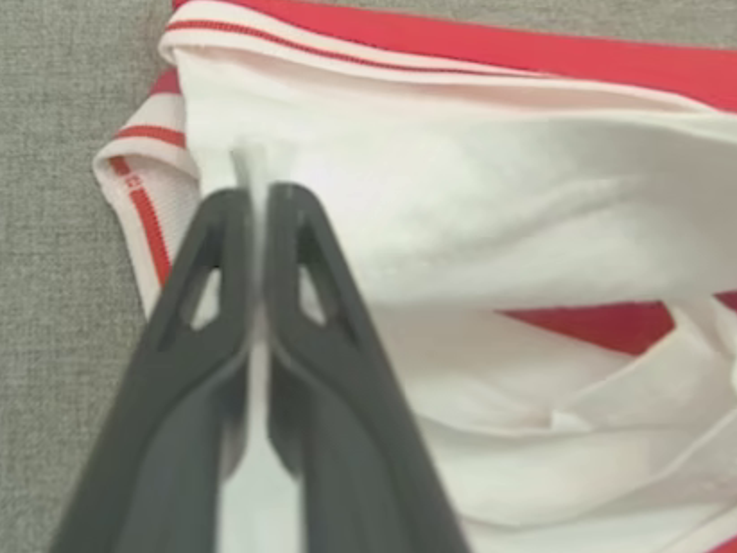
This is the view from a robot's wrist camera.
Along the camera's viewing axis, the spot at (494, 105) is 0.188 metres out.
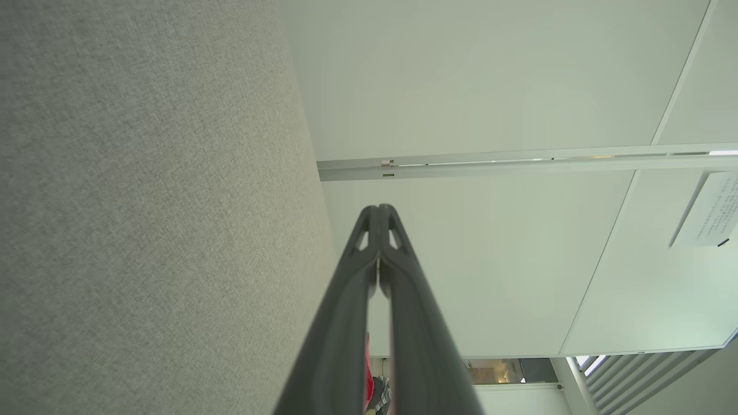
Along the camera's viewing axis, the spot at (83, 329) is 0.130 metres out.
